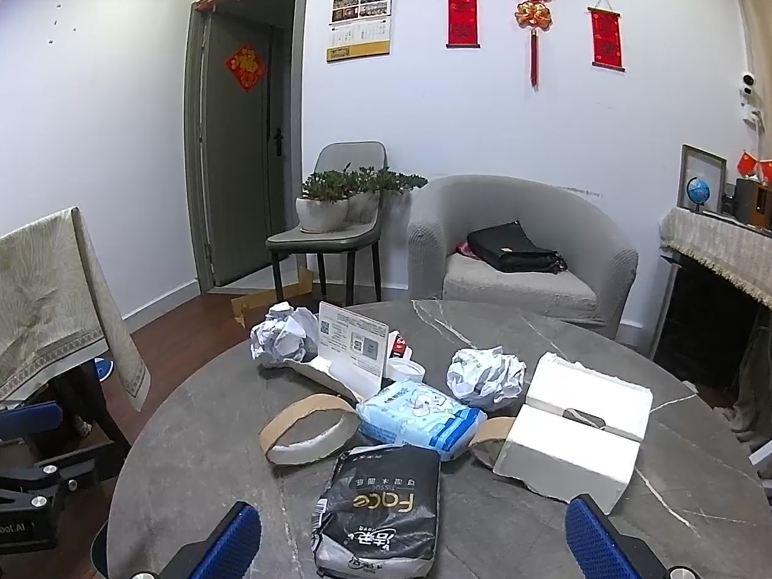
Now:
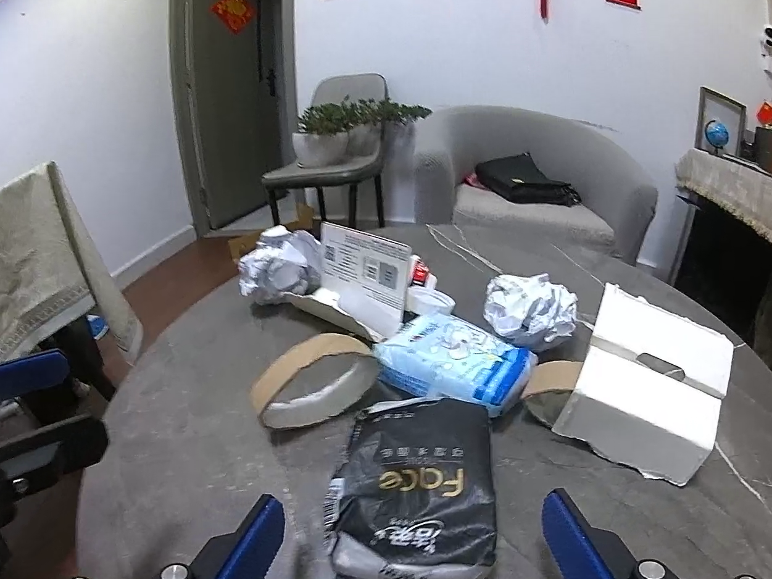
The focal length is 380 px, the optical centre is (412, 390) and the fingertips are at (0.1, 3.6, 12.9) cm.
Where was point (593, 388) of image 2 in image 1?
[522, 437]
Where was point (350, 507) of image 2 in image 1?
[330, 518]
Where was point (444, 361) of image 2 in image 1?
[409, 417]
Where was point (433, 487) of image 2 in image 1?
[391, 506]
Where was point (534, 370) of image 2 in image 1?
[481, 424]
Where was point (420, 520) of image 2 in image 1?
[380, 528]
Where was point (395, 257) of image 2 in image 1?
[376, 334]
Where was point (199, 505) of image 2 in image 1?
[213, 518]
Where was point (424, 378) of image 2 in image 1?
[392, 430]
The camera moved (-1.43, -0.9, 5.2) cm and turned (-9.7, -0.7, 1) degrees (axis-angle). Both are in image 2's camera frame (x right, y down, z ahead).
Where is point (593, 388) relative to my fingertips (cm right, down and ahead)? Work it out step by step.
Same point in image 1: (522, 437)
Lens distortion: too large to triangulate
Depth by eye ≈ 14.7 cm
Right of the camera ≈ 7.6 cm
Down from the camera ≈ -0.1 cm
Offset = (right, down, depth) − fingertips = (7.6, -0.1, 14.7) − (0.1, 3.6, 12.9) = (7.5, -3.7, 1.8) cm
Would closing now pinch that exact spot? no
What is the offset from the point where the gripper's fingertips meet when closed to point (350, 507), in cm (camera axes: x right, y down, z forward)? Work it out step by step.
Same point in image 1: (330, 518)
Lens distortion: small
Corrected for the turn = (330, 518) rotated by (9.7, 0.7, -1) degrees = (340, 451)
Parallax in y = 451 − 507 = -56 px
Pixels from centre = 451 − 390 = 61 px
Depth = (focal length × move down − pixels from centre × move ahead) ÷ parallax = (380 × (-0.9) − 61 × 5.2) ÷ (-56) = (-342 − 317.2) ÷ (-56) = -659.2 ÷ (-56) = 11.8 cm
Right of the camera ≈ -2.0 cm
Down from the camera ≈ 3.8 cm
Offset = (right, down, depth) − fingertips = (-2.0, 3.8, 11.8) − (0.1, 3.6, 12.9) = (-2.1, 0.2, -1.1) cm
Would closing now pinch that exact spot? maybe
